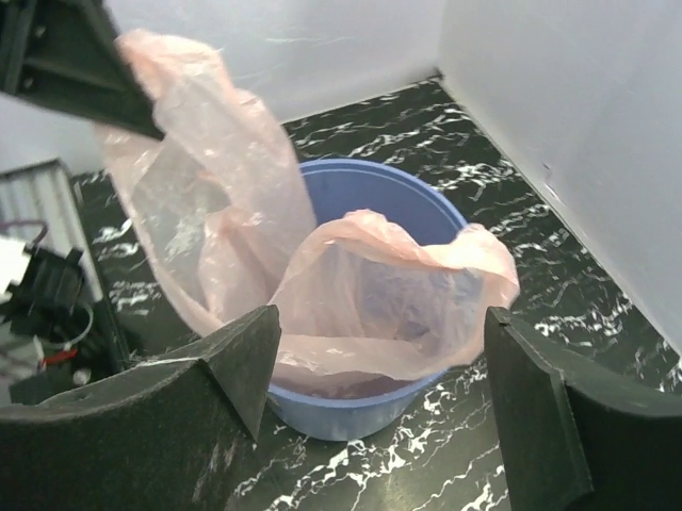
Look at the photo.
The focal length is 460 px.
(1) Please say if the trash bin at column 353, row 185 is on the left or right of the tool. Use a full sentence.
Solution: The lateral correction needed for the trash bin at column 353, row 185 is to the left.
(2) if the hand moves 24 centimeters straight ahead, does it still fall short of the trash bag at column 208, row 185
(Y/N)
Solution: N.
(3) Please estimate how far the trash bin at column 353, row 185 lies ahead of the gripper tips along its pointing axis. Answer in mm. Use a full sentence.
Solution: Looking down the gripper's axis, the fingertips are behind the trash bin at column 353, row 185 by 285 millimeters.
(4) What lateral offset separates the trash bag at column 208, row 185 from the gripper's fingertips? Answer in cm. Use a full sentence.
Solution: The side offset from the fingertips to the trash bag at column 208, row 185 works out to 12.2 centimeters left.
